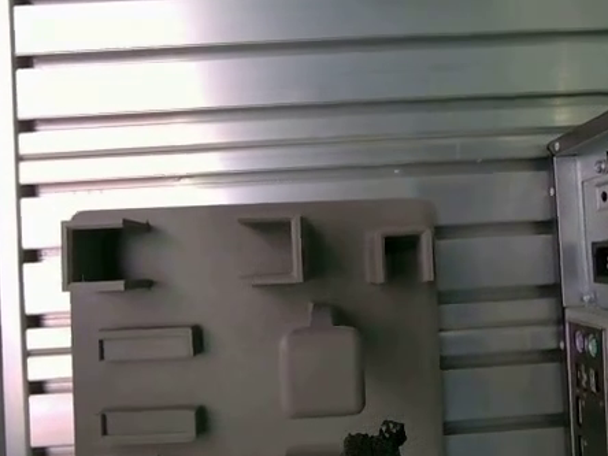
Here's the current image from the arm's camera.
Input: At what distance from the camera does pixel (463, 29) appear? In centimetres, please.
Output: 33.3cm.
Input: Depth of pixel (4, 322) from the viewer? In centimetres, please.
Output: 33.3cm.
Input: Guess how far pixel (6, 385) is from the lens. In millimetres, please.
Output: 331mm.
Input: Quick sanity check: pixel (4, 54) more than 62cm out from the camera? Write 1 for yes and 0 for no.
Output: 0
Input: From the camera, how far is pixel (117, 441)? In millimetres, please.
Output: 308mm.
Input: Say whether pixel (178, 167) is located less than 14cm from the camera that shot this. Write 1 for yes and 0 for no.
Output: 0
